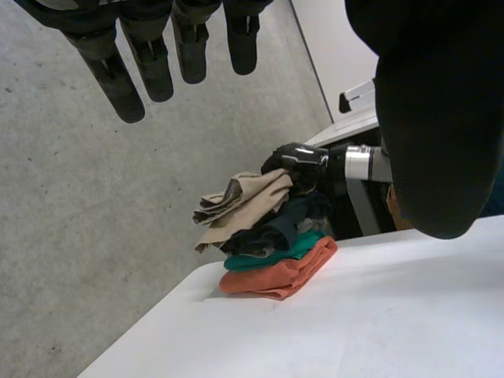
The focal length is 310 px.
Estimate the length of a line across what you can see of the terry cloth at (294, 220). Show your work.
Physical size ≈ 20.3 cm
Edges: (242, 253), (328, 200)
Size in the image = √((328 - 242)² + (253 - 200)²) = 101 px
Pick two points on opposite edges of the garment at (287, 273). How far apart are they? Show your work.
Physical size ≈ 21.3 cm
Edges: (235, 292), (329, 258)
Size in the image = √((329 - 235)² + (292 - 258)²) = 100 px
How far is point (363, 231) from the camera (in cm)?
168.7
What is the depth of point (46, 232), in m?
0.642
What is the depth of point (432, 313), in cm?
40.5
